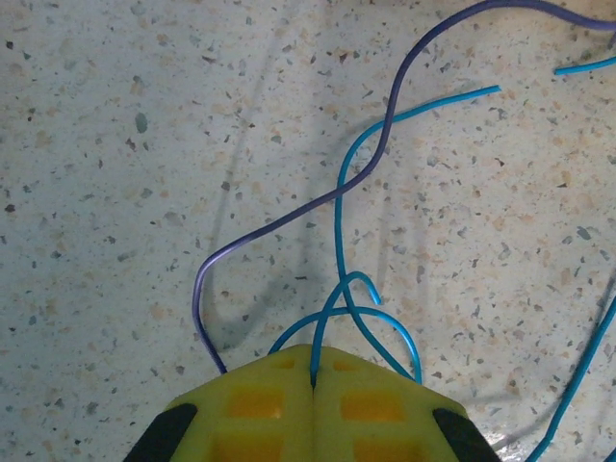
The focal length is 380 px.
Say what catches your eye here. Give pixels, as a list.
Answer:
- blue cable (339, 212)
- purple cable (289, 219)

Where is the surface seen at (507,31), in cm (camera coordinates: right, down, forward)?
(6.3, -6.3, 11.8)

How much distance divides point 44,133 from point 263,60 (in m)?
0.064

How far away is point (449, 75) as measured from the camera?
0.114 metres

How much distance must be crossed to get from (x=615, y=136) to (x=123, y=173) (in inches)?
5.92

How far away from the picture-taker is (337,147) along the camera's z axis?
109mm

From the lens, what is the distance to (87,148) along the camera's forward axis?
102 mm

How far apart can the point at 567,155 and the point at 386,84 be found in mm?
61

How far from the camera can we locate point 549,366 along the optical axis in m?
0.110

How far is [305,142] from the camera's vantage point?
10.8cm

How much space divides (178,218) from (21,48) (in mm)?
64

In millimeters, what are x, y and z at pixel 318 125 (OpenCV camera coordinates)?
(3, -31, 109)

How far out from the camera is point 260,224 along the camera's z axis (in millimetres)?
105

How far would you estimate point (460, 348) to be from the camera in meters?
0.108

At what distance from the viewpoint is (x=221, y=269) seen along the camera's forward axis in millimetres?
103
